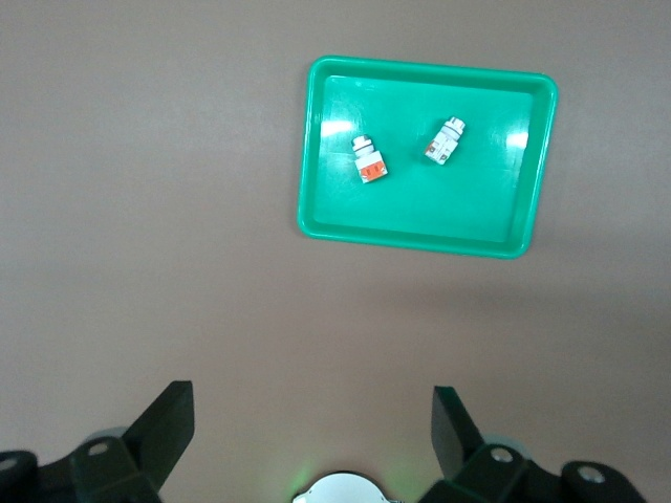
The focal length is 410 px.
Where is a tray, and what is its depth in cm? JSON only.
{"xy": [472, 204], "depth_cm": 59.8}
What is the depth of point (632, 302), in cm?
60.9
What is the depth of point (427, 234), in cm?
61.0
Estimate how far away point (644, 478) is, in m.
0.665
